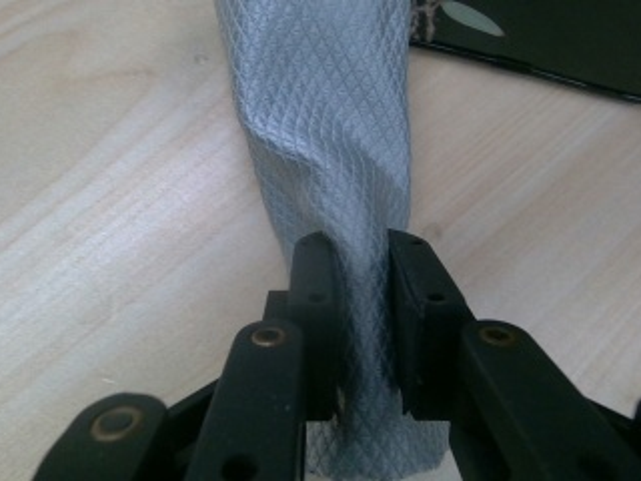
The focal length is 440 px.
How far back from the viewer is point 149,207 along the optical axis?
120 mm

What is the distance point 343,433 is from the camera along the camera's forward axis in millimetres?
78

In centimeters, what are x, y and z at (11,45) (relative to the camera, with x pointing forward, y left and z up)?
(11.7, 8.5, 5.4)

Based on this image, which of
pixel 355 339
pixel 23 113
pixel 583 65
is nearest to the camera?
pixel 355 339

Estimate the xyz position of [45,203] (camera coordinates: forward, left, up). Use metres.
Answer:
(0.116, 0.074, 0.010)

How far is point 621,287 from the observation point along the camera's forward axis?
142mm

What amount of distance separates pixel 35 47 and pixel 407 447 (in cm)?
13.7

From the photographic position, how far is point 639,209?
0.478 feet

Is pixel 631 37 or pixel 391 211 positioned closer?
pixel 391 211

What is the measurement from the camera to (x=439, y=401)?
7.1cm

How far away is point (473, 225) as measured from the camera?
0.445 ft

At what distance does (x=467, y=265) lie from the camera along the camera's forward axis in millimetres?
134

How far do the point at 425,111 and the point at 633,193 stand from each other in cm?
7.7

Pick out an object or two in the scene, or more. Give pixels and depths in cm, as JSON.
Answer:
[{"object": "grey cloth", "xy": [323, 129], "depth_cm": 8.6}]

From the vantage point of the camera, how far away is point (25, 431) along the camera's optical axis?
0.111 meters

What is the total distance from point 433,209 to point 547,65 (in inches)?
2.34

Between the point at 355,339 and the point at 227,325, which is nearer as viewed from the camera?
the point at 355,339
